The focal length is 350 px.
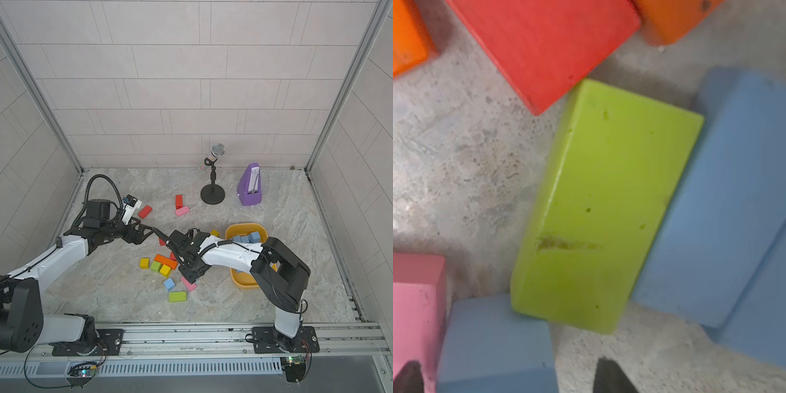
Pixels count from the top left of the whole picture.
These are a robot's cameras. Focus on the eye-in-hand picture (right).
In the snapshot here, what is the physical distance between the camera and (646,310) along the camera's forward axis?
0.12m

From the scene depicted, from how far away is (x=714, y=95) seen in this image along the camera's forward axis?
0.310 ft

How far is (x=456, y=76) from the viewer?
86 millimetres

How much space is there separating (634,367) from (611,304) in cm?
4.1

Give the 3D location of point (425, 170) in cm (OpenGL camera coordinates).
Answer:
(-4.7, 0.7, -9.3)

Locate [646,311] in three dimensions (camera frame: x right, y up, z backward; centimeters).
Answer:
(1.7, -3.5, -12.5)

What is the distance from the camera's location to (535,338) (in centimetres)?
9.5

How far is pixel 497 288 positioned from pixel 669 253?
0.05 meters

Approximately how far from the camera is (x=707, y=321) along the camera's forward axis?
11.2cm

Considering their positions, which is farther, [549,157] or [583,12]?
[549,157]

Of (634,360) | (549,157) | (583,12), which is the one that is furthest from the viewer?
(634,360)

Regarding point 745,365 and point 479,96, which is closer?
point 479,96

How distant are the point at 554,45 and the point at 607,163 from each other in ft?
0.10

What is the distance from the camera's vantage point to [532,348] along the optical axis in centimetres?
9.2

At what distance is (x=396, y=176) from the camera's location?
0.09m

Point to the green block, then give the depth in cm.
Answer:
[604, 201], 9.2 cm

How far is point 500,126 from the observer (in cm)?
9.3

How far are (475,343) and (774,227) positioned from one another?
3.26 inches
